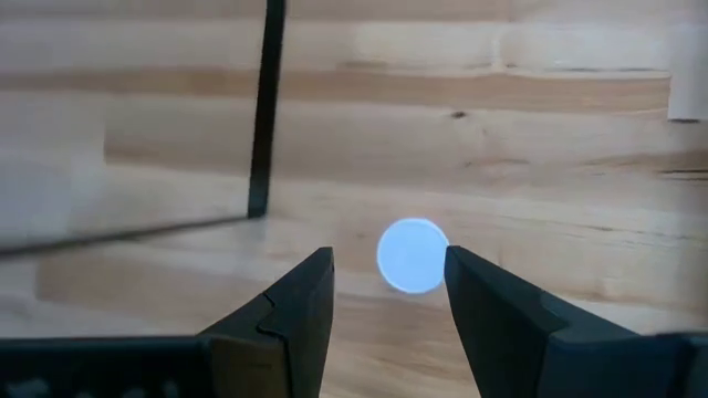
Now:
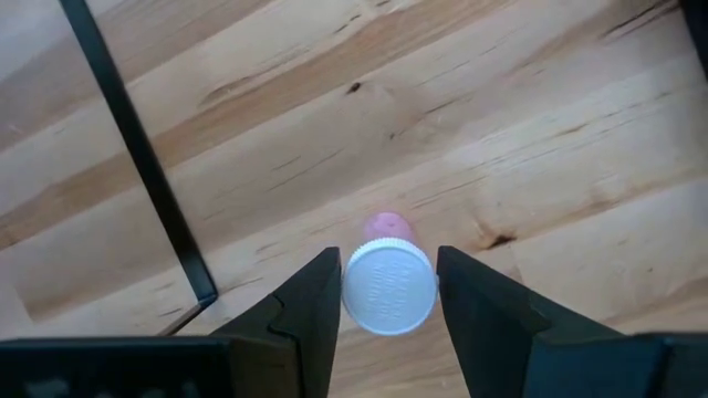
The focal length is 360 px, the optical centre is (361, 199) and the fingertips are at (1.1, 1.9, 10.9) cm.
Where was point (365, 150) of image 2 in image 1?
[442, 165]
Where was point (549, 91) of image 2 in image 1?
[599, 191]
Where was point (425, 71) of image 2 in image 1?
[515, 130]
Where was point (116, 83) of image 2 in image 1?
[280, 15]
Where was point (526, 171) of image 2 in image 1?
[554, 242]
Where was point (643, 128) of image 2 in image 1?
[657, 254]
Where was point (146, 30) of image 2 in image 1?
out of view
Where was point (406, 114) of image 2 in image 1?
[486, 154]
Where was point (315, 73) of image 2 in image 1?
[435, 88]
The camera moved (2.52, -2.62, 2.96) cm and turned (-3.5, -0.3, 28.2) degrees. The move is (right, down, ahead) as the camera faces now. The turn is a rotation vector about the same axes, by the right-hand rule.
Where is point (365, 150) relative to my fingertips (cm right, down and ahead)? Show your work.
Match in image 1: (442, 165)
Lens distortion: small
With the camera's turn undone = (442, 165) rotated by (3.5, 0.3, -28.2) degrees = (413, 108)
Parallax in x = 413 - 365 = 48 px
Pixels from centre = 413 - 361 = 52 px
Depth = (focal length × move right - pixels from centre × move ahead) / parallax = (360 × 2.52 - 52 × 2.96) / 48 = (907.2 - 153.92) / 48 = 753.28 / 48 = 15.7 cm
Right of the camera = (x - centre x) × depth / focal length = (365 - 361) × 15.7 / 360 = 0.2 cm
Down from the camera = (y - centre y) × depth / focal length = (150 - 199) × 15.7 / 360 = -2.1 cm
From the fingertips = (right, down, depth) - fingertips = (0.2, -2.1, 15.7) - (1.1, 1.9, 10.9) = (-0.9, -4.0, 4.8) cm
Between the fingers? no
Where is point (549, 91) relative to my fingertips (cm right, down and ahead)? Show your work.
Match in image 1: (599, 191)
Lens distortion: small
With the camera's turn undone = (599, 191) rotated by (3.5, 0.3, -28.2) degrees = (567, 56)
Parallax in y = 56 - 91 = -35 px
Pixels from centre = 56 - 199 = -143 px
Depth = (focal length × move down - pixels from centre × move ahead) / parallax = (360 × (-2.62) - (-143) × 2.96) / (-35) = (-943.2 - (-423.28)) / (-35) = -519.92 / (-35) = 14.9 cm
Right of the camera = (x - centre x) × depth / focal length = (549 - 361) × 14.9 / 360 = 7.8 cm
Down from the camera = (y - centre y) × depth / focal length = (91 - 199) × 14.9 / 360 = -4.5 cm
From the fingertips = (right, down, depth) - fingertips = (7.8, -4.5, 14.9) - (1.1, 1.9, 10.9) = (6.7, -6.4, 4.0) cm
Between the fingers? no
